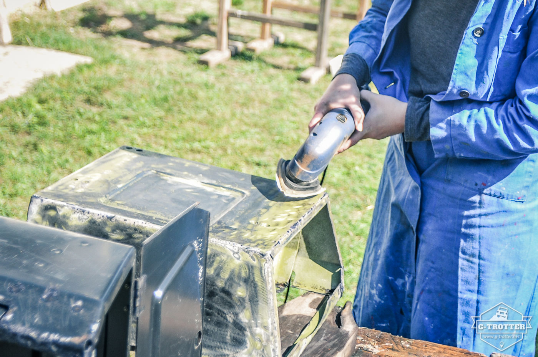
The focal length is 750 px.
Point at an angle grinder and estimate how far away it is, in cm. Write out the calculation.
Pixel: (315, 154)
Opposite edges: (285, 194), (361, 101)
Apparent size = sqrt((361 - 285)^2 + (194 - 101)^2) = 120 px
True size: about 24.1 cm
Depth = focal length * true size / apparent size = 750 * 24.1 / 120 = 150.6 cm
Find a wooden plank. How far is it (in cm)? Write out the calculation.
Pixel: (271, 19)
Opposite edges: (228, 12), (317, 28)
Apparent size = sqrt((317 - 228)^2 + (28 - 12)^2) = 90 px
True size: about 51.8 cm
Depth = focal length * true size / apparent size = 750 * 51.8 / 90 = 431.7 cm
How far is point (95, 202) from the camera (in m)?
1.409
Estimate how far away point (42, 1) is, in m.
4.397
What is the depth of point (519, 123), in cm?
139.0
